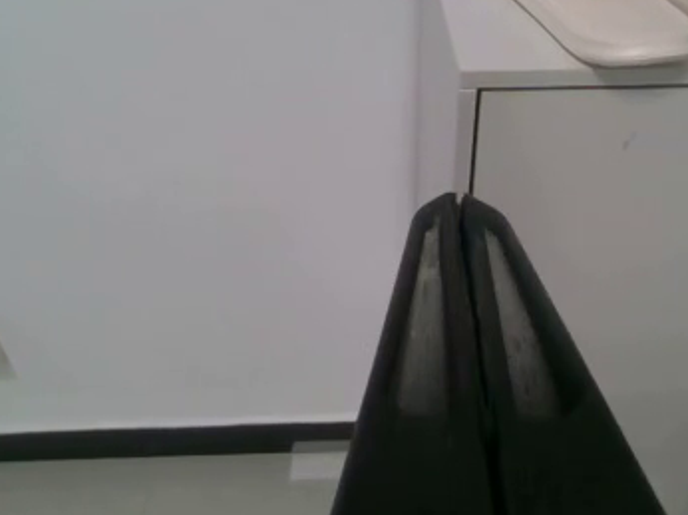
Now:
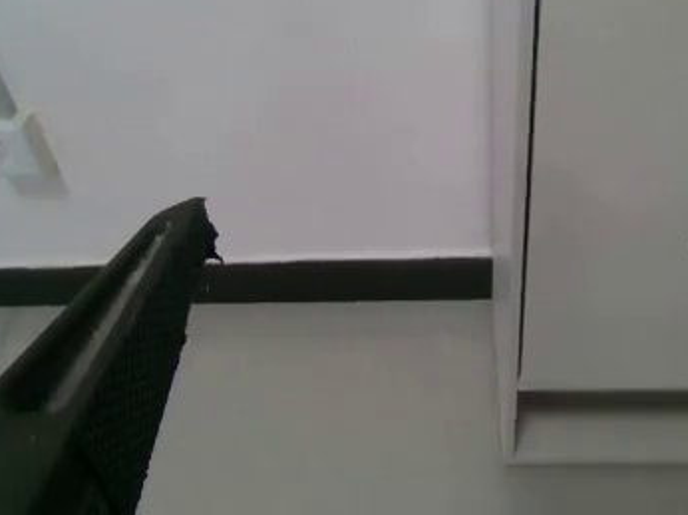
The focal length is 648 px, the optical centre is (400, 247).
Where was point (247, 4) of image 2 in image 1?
[197, 249]
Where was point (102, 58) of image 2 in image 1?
[56, 283]
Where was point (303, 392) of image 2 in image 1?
out of view
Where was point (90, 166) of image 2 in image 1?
[39, 358]
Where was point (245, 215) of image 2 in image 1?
[188, 391]
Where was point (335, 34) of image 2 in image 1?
[276, 271]
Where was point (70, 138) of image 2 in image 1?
[20, 338]
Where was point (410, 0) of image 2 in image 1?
[344, 250]
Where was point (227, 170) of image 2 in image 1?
[173, 360]
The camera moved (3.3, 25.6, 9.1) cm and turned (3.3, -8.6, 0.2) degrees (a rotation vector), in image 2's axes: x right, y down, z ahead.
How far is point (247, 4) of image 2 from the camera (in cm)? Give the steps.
In image 1: (197, 249)
Lens distortion: small
Corrected for the turn = (197, 249) rotated by (-3.3, 8.6, -0.2) degrees = (300, 286)
Parallax in y = 286 − 4 = 282 px
Pixels from centre = 286 − 247 = 39 px
Depth = (focal length × move down − pixels from centre × move ahead) ÷ parallax = (648 × 25.6 − 39 × 9.1) ÷ 282 = (16588.8 − 354.9) ÷ 282 = 16233.9 ÷ 282 = 57.6 cm
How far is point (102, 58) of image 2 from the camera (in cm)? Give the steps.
In image 1: (56, 283)
Lens distortion: small
Corrected for the turn = (56, 283) rotated by (-3.3, 8.6, -0.2) degrees = (171, 318)
Parallax in y = 318 − 58 = 260 px
Pixels from centre = 318 − 247 = 71 px
Depth = (focal length × move down − pixels from centre × move ahead) ÷ parallax = (648 × 25.6 − 71 × 9.1) ÷ 260 = (16588.8 − 646.1) ÷ 260 = 15942.7 ÷ 260 = 61.3 cm
